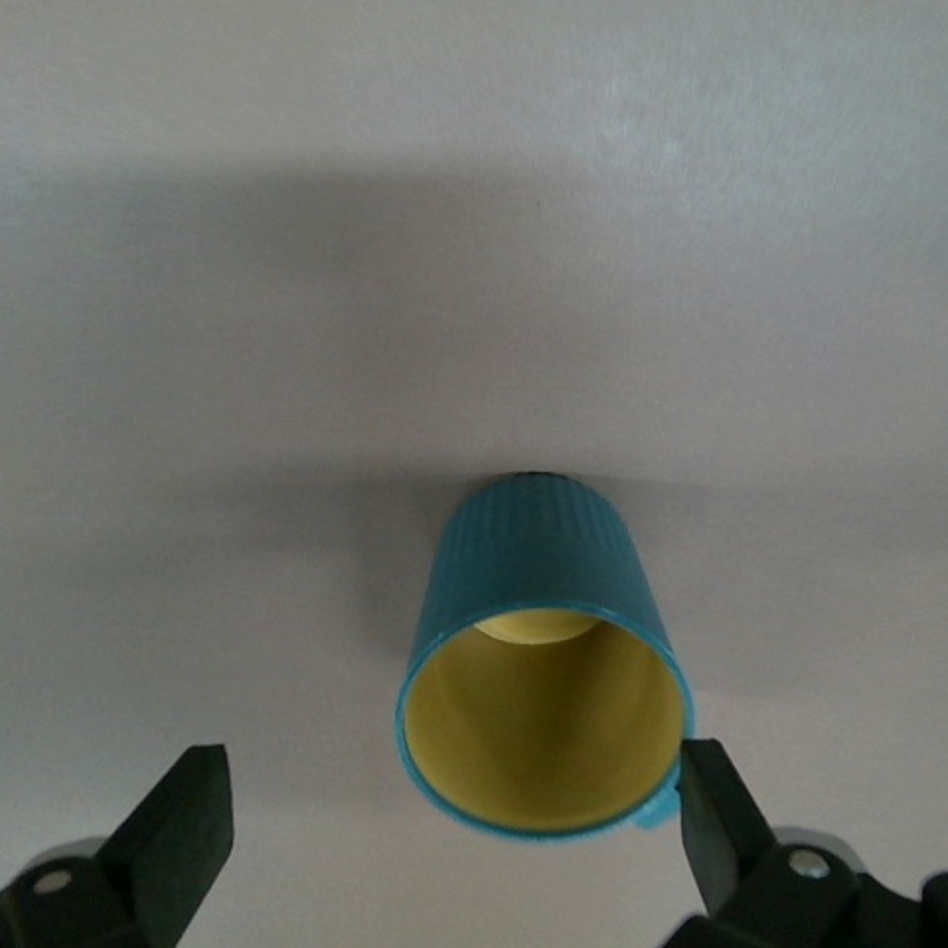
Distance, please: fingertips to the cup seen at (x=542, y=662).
I estimate 5.1 in.
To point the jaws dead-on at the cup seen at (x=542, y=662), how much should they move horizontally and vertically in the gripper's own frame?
It's 1.0 in right and 1.0 in down in the gripper's frame.
